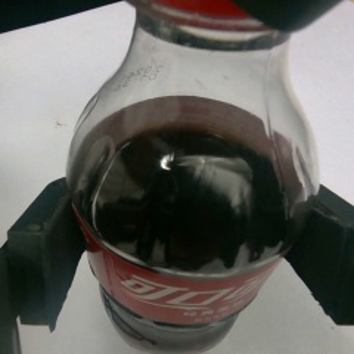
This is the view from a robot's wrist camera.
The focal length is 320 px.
### Work out how far the red label seen at [186, 290] is from the camera's viewpoint.
0.076 m

### Say the depth of the spot at pixel [284, 272].
0.202 m

### How far from the camera would you say the bottle seen at [192, 200] is?
0.069 m

